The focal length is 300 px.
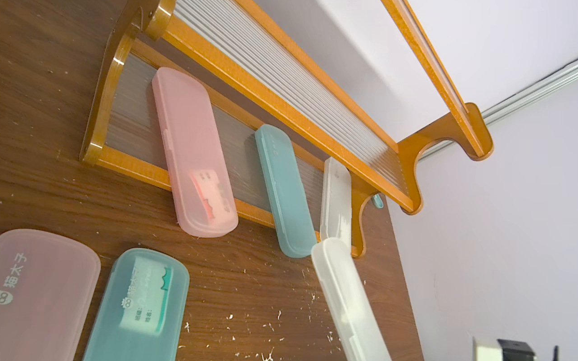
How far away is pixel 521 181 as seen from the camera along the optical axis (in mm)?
693

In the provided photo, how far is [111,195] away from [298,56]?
11.29 inches

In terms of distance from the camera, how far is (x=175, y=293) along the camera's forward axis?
31.5cm

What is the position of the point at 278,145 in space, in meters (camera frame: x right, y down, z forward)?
(-0.017, -0.051, 0.531)

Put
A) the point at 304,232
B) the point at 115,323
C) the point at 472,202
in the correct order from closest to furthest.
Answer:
the point at 115,323 < the point at 304,232 < the point at 472,202

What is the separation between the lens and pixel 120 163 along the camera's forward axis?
0.334 m

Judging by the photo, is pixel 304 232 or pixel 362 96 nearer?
pixel 304 232

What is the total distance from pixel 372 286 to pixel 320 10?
0.534 m

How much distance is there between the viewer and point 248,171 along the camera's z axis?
19.59 inches

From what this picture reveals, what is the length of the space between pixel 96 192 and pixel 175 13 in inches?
7.20

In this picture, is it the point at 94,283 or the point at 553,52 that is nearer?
the point at 94,283

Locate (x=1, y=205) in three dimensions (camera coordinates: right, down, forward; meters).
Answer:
(-0.241, 0.021, 0.267)

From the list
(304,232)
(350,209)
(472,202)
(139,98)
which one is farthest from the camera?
(472,202)

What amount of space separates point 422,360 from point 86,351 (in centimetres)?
72.0

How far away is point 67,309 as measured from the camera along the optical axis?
248 millimetres

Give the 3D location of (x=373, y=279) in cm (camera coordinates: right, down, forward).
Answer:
(19.5, 21.6, 66.8)

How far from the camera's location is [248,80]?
318mm

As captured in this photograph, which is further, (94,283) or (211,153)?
(211,153)

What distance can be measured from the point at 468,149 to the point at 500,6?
0.280m

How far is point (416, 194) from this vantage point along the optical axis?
1.846 ft

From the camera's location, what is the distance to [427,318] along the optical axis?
2.430 feet

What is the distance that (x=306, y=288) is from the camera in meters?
0.487

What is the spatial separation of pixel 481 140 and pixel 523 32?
0.956 feet
